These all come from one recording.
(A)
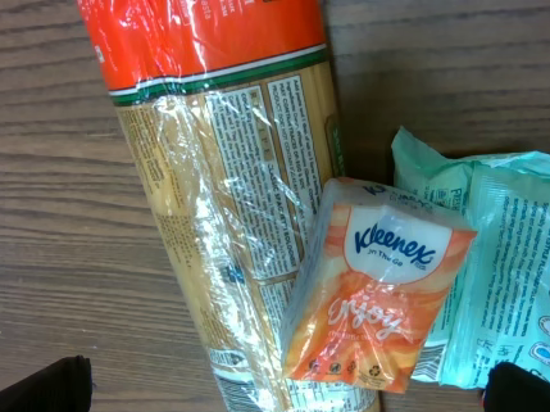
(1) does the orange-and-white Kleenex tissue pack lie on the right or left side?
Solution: right
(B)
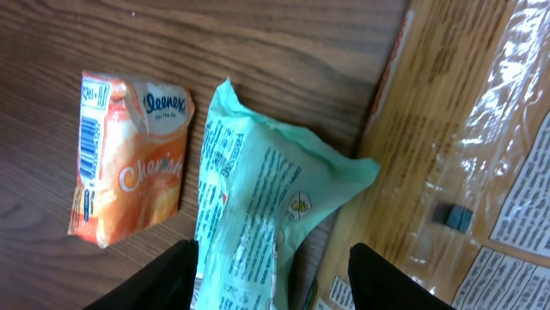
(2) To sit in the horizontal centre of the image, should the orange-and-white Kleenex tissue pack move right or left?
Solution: right
